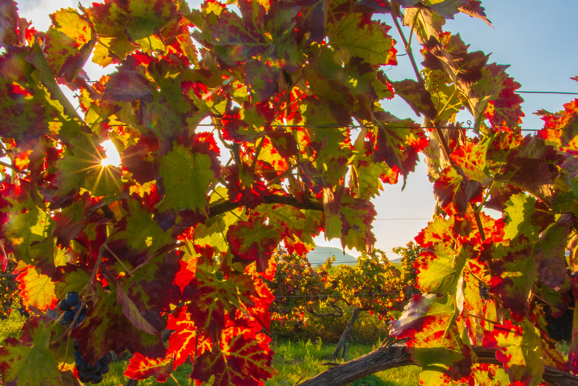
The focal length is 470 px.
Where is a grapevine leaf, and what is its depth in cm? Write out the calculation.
Pixel: (433, 340)
Edge pixels: (419, 295), (448, 382)
Span in pixels = √((448 - 419)² + (382 - 295)²) = 92 px
Real span ≈ 11.5 cm
Depth = focal length · real span / span in pixels = 470 · 11.5 / 92 = 58.8 cm
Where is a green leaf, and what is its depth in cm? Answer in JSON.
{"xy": [29, 362], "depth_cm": 50.4}
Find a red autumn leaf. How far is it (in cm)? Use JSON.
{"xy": [235, 368], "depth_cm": 55.7}
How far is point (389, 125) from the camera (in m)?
0.499
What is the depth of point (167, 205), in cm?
45.6
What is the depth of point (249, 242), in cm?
55.7
